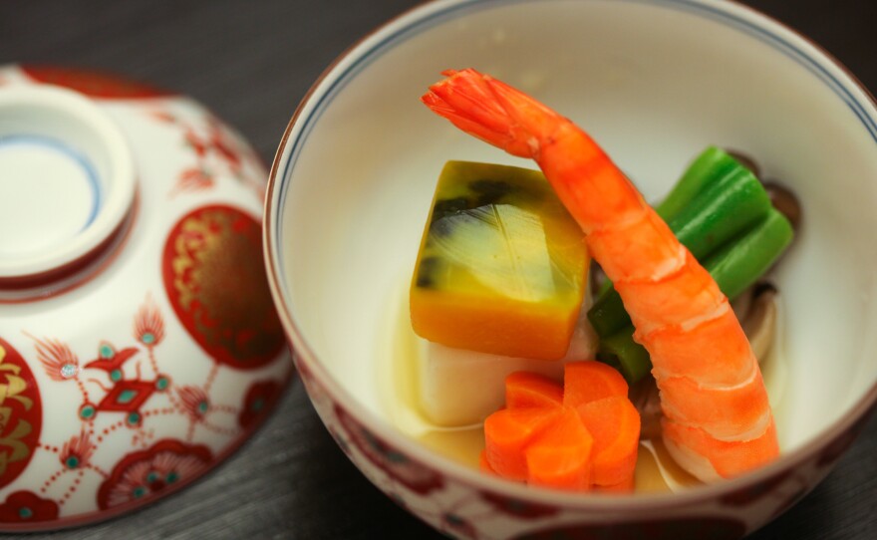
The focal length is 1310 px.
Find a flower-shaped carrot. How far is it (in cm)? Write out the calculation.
Pixel: (565, 429)
Edge pixels: (485, 435), (639, 425)
Apparent size = sqrt((639 - 485)^2 + (435 - 425)^2) = 154 px
Real size: about 2.7 cm
Depth = focal length * real size / apparent size = 1310 * 2.7 / 154 = 23.0 cm
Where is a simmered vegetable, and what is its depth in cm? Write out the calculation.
Pixel: (712, 239)
Edge pixels: (604, 361), (759, 183)
Apparent size = sqrt((759 - 604)^2 + (361 - 183)^2) = 236 px
Real size: about 4.7 cm
Depth = focal length * real size / apparent size = 1310 * 4.7 / 236 = 26.1 cm
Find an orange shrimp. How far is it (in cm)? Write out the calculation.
Pixel: (640, 275)
Edge pixels: (469, 69), (768, 460)
Apparent size = sqrt((768 - 469)^2 + (460 - 69)^2) = 492 px
Real size: about 8.7 cm
Depth = focal length * real size / apparent size = 1310 * 8.7 / 492 = 23.2 cm
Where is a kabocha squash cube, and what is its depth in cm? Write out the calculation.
Pixel: (498, 265)
Edge pixels: (480, 163), (514, 355)
Apparent size = sqrt((514 - 480)^2 + (355 - 163)^2) = 195 px
Real size: about 3.5 cm
Depth = focal length * real size / apparent size = 1310 * 3.5 / 195 = 23.5 cm
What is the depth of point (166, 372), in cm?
25.8
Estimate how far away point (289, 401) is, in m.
0.280
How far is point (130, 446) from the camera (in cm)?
25.6
